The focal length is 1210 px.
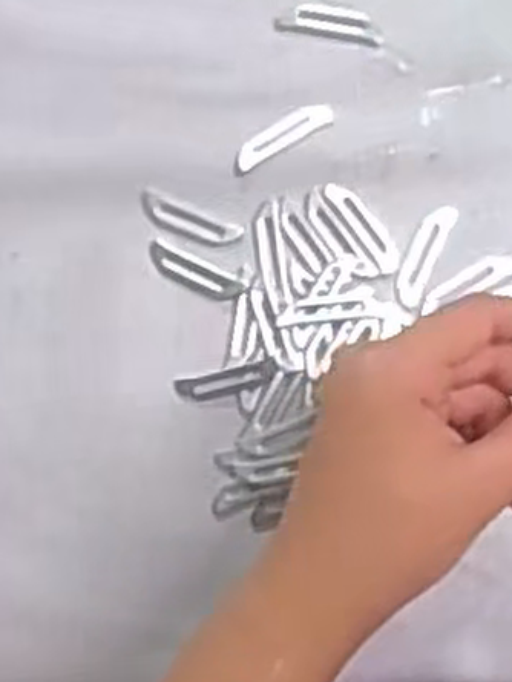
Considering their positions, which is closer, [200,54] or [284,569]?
[284,569]

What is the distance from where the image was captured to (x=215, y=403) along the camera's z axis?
1.503ft

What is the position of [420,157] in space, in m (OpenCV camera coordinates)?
(0.063, -0.070, 0.460)

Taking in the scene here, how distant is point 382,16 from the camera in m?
0.462

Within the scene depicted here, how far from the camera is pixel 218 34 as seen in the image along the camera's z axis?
0.468 meters

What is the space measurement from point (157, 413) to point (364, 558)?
13.2cm

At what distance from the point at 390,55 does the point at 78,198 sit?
13.2cm

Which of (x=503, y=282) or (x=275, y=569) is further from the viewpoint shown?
(x=503, y=282)

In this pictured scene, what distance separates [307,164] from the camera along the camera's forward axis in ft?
1.519

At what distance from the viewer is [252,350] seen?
0.458m

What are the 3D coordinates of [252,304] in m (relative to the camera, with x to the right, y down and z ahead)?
(-0.001, -0.014, 0.459)

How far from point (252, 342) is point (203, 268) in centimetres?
3.4

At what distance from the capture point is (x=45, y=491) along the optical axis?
0.462 meters

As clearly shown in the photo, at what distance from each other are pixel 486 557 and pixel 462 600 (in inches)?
0.71

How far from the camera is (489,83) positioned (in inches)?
18.03

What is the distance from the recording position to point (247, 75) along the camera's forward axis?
466 millimetres

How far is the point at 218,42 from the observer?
46.7 centimetres

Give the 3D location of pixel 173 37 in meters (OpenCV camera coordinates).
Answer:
(-0.032, -0.118, 0.469)

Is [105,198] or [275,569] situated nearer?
[275,569]

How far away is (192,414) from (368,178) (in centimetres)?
11.2

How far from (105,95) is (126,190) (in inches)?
1.53
